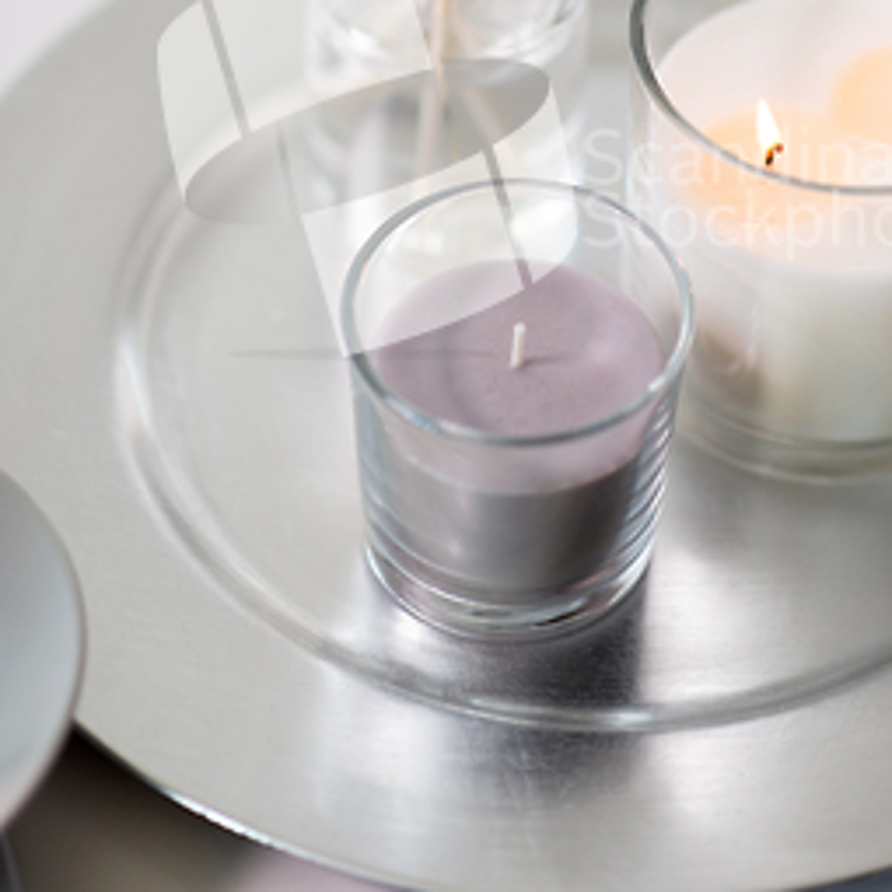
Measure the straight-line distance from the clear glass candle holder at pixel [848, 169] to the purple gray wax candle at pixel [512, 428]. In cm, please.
I get 11.0 cm.
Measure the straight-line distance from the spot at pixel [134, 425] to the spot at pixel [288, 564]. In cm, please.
I get 5.5 cm.
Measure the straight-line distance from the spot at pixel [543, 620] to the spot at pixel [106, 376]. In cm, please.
I get 12.8 cm.
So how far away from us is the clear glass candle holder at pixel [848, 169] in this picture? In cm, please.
Estimated at 65.6 cm.
